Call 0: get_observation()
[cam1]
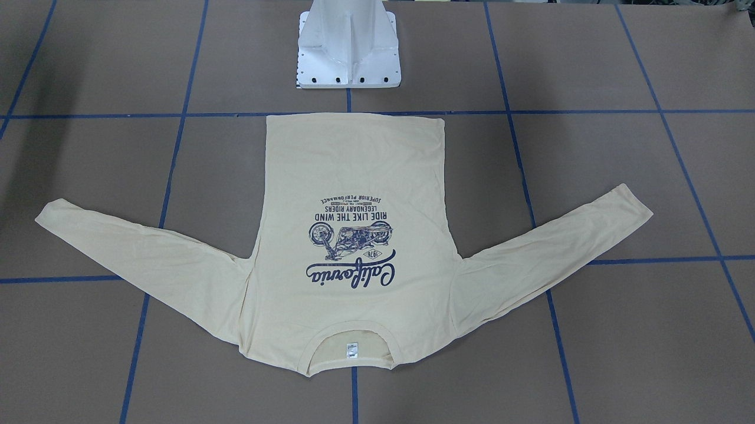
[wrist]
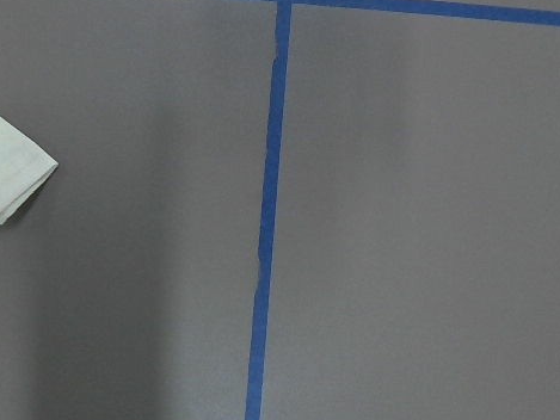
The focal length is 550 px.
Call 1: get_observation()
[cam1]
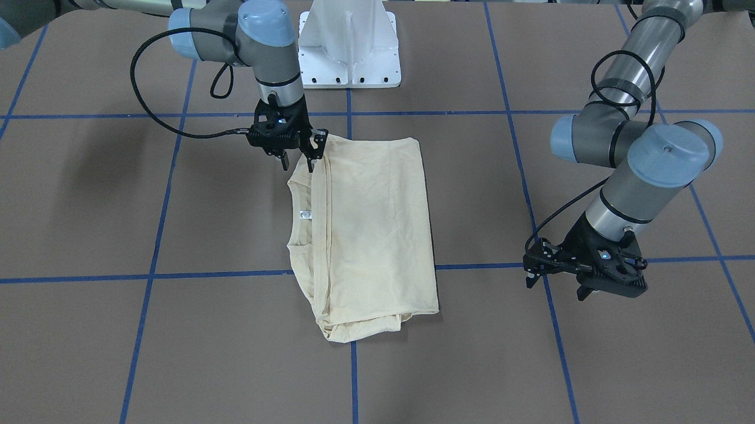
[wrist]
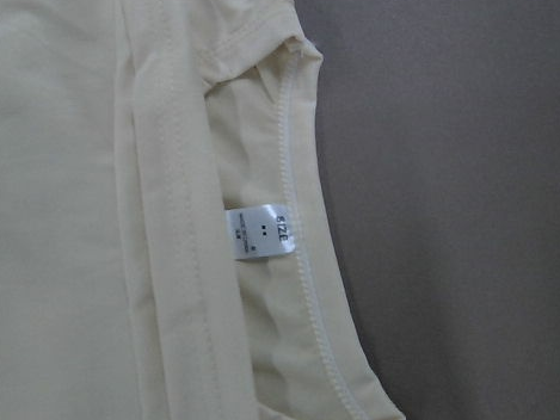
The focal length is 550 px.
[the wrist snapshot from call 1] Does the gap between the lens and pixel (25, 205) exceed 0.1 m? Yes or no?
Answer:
Yes
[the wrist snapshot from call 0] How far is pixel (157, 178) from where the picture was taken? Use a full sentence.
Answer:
The camera sees pixel (157, 178) at a depth of 0.365 m.
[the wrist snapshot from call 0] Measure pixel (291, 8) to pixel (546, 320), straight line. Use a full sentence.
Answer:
A string stretched from pixel (291, 8) to pixel (546, 320) would measure 0.273 m.
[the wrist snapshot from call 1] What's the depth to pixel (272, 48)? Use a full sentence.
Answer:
The camera sees pixel (272, 48) at a depth of 0.232 m.
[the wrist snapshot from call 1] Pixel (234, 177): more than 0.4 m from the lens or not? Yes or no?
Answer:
No
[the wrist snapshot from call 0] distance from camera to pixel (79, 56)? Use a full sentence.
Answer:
The distance between the lens and pixel (79, 56) is 0.361 m.
